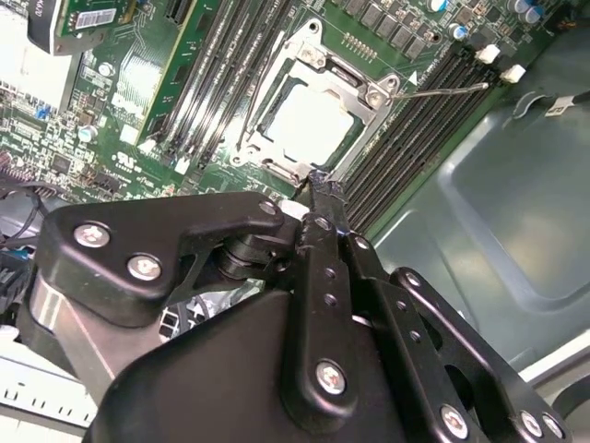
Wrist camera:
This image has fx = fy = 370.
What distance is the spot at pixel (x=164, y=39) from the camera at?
about 8.1 in
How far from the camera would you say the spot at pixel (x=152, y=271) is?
about 2.7 in
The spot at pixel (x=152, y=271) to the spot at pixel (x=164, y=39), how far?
about 7.2 in
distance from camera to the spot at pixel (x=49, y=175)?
about 10.0 in
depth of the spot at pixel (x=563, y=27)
about 7.8 in
